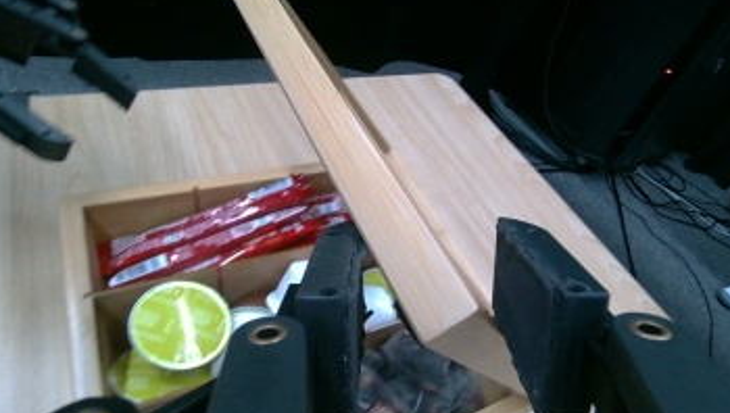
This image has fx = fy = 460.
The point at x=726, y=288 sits 1.39 meters from the camera.
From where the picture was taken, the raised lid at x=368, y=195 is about 0.10 meters away.
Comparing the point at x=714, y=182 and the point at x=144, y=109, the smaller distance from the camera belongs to the point at x=144, y=109.
